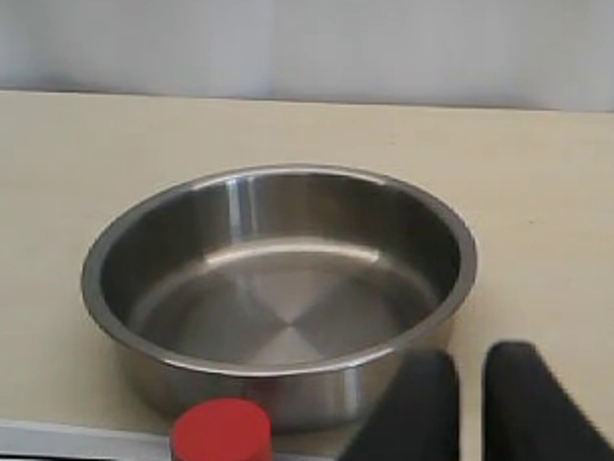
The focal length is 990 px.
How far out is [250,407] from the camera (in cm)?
36.0

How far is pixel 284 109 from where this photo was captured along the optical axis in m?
0.714

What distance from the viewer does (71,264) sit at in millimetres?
547

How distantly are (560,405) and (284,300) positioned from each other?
41.3 cm

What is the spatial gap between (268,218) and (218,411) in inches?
7.78

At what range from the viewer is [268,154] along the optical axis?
0.654 m

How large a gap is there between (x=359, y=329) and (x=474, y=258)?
6.8cm

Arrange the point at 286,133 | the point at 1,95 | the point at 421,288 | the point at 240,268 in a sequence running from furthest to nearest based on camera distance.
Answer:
the point at 1,95
the point at 286,133
the point at 240,268
the point at 421,288

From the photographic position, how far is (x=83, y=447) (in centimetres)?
42.5

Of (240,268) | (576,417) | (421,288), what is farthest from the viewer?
(240,268)

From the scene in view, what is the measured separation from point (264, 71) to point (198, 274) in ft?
0.782

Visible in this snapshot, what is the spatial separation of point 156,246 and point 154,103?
24.0cm

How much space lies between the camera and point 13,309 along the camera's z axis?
51.5 cm

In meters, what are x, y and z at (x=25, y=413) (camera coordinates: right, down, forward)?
(-0.118, 0.077, 0.447)

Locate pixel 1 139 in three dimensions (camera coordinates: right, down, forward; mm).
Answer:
(-198, -60, 682)

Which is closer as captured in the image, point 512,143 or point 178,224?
point 178,224

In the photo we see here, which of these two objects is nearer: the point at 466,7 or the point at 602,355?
the point at 602,355

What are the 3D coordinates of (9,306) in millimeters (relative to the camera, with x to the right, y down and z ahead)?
(-145, 37, 516)

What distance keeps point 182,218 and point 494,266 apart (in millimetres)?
166

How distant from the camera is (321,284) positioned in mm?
518

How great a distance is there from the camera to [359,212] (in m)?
0.532

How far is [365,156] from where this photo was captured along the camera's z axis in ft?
2.124

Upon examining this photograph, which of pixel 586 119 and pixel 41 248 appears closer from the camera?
pixel 41 248
